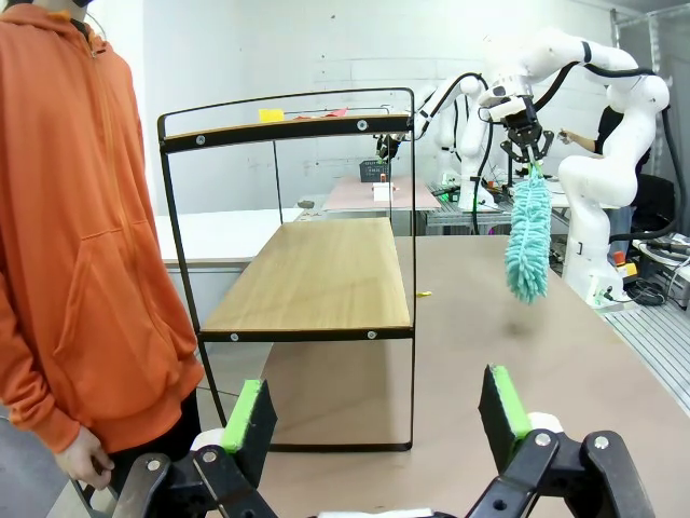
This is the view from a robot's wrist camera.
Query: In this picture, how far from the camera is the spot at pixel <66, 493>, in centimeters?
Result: Approximately 105.5 centimeters.
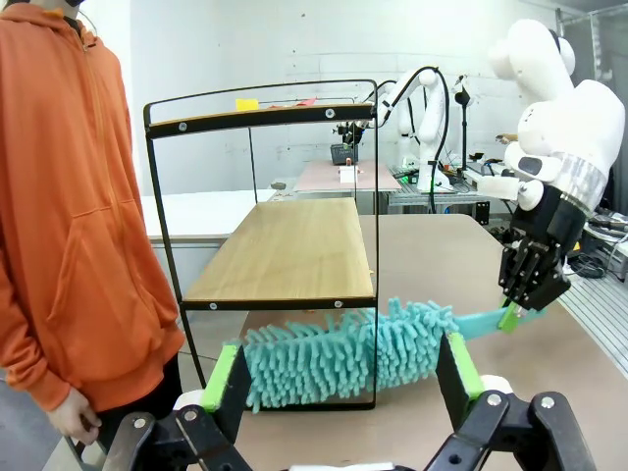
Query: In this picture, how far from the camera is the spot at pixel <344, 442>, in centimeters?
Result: Approximately 35.5 centimeters.
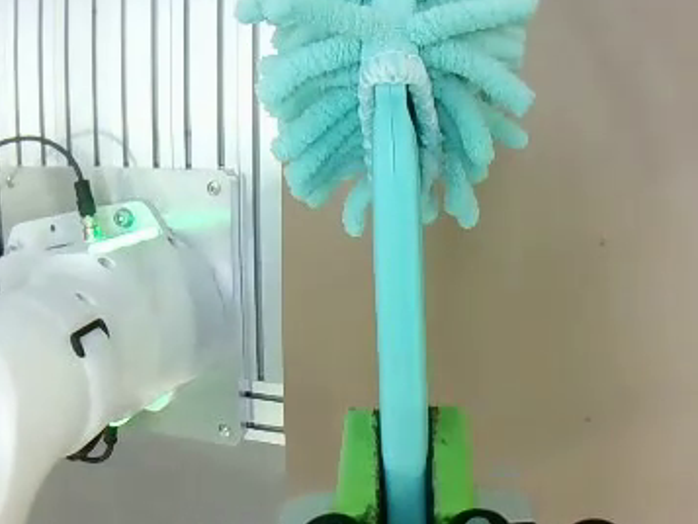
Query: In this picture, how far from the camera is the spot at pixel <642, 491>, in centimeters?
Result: Approximately 37.9 centimeters.
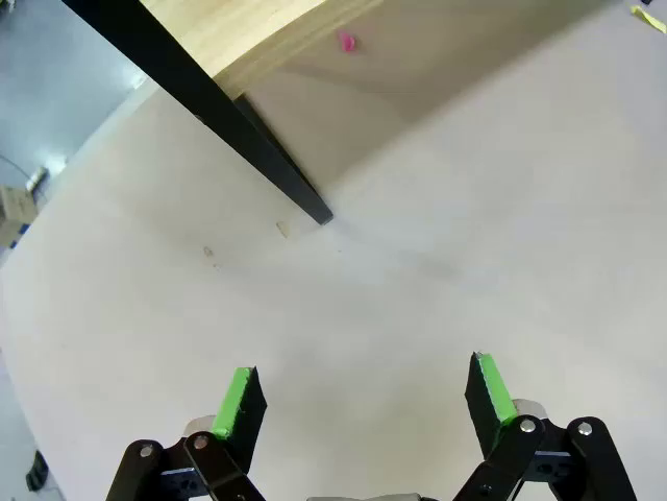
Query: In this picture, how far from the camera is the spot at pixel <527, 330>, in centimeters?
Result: Approximately 22.2 centimeters.
